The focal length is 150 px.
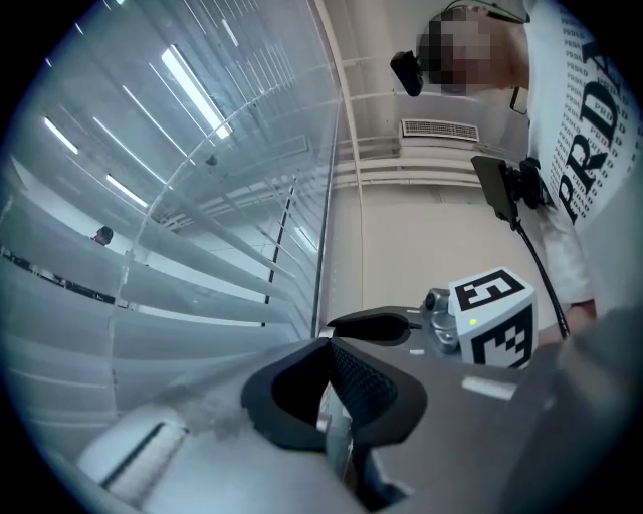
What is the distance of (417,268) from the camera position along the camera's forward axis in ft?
4.586

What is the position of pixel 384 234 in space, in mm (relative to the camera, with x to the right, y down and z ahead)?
(674, -269, 1631)

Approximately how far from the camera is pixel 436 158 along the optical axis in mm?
1285

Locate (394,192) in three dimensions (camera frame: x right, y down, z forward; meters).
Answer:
(0.949, -0.898, 1.858)

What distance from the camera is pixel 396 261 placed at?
147.7 centimetres

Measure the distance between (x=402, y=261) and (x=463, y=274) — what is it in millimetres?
692

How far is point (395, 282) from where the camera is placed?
54.91 inches

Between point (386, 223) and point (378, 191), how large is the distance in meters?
0.554

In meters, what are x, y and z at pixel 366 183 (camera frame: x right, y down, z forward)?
(0.482, -0.868, 1.612)

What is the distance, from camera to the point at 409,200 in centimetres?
175.8

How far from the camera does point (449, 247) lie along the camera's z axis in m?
1.394

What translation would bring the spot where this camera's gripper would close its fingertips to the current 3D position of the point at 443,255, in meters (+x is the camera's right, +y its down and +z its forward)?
(1.264, -0.083, 1.268)

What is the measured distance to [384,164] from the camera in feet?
4.625

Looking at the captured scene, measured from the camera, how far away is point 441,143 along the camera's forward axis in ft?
3.721

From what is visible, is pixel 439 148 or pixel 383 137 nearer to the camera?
pixel 439 148

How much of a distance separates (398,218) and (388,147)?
93.1 cm

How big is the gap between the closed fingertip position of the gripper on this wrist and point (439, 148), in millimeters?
2072

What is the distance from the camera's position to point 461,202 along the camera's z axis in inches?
61.52

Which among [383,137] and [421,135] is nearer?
[421,135]

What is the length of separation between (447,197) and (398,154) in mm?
888

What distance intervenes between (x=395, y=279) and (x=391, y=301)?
0.732 feet

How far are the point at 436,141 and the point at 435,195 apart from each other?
761 millimetres
